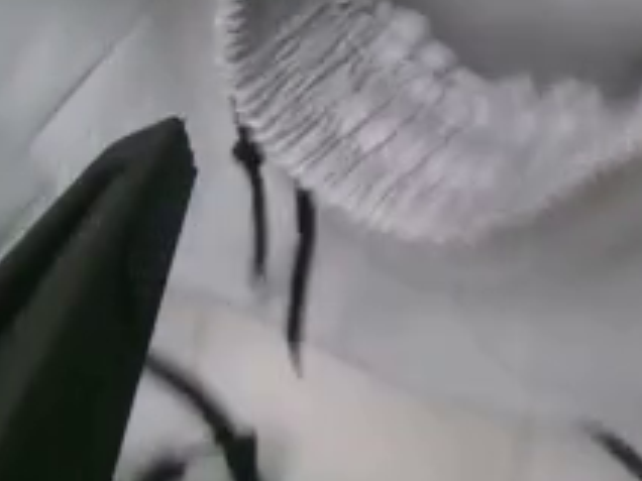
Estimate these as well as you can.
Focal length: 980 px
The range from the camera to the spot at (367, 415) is 1042 mm.
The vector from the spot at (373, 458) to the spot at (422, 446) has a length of 51 mm.
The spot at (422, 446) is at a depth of 1031 mm.
